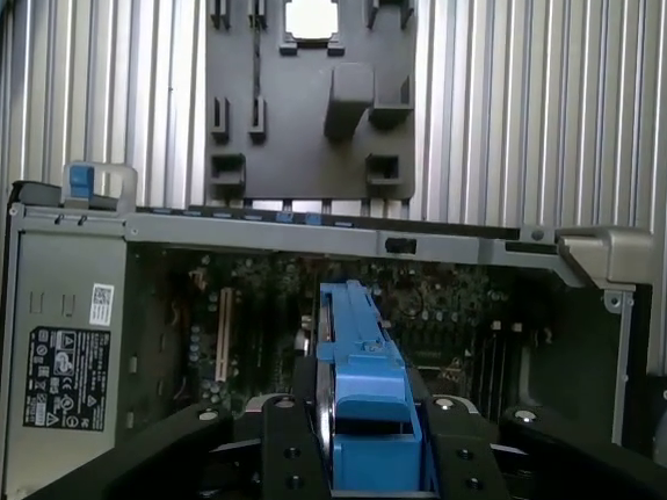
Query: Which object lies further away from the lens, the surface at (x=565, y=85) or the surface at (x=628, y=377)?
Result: the surface at (x=565, y=85)
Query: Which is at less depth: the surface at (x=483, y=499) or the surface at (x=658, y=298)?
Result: the surface at (x=483, y=499)
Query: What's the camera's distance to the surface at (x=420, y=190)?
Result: approx. 464 mm
